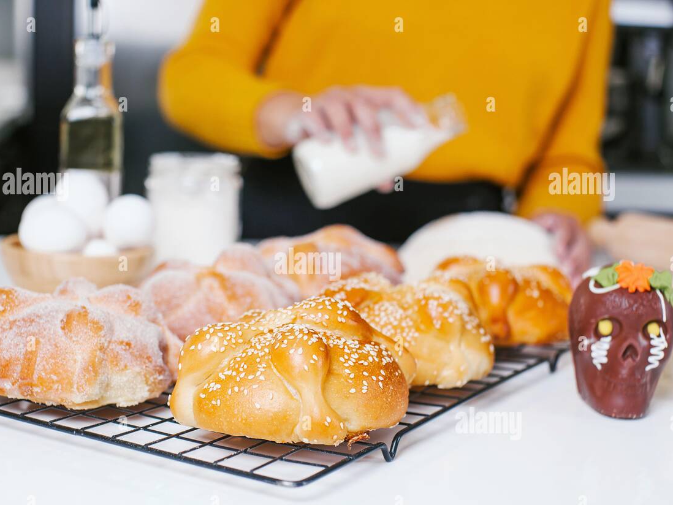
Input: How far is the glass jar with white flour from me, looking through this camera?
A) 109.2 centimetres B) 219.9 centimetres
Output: A
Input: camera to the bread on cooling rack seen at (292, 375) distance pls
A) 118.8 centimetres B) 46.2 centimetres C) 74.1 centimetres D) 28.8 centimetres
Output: C
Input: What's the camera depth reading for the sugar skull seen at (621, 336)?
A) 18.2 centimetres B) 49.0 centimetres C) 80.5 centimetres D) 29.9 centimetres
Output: C
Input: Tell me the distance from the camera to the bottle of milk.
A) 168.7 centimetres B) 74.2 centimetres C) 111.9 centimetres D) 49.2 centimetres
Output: C
